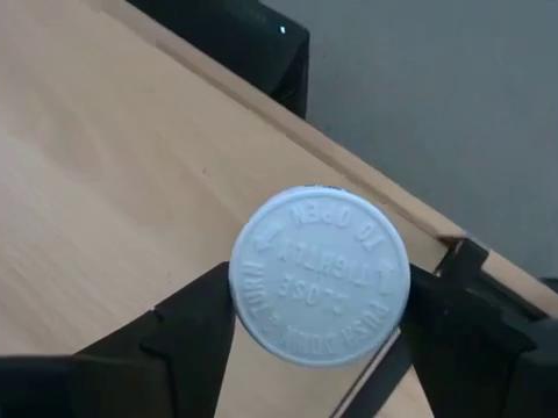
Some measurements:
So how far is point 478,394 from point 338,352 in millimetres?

31 millimeters

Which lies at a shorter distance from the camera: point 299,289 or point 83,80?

Point 299,289

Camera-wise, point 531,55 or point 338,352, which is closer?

Point 338,352

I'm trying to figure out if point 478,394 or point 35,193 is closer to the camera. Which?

Point 478,394

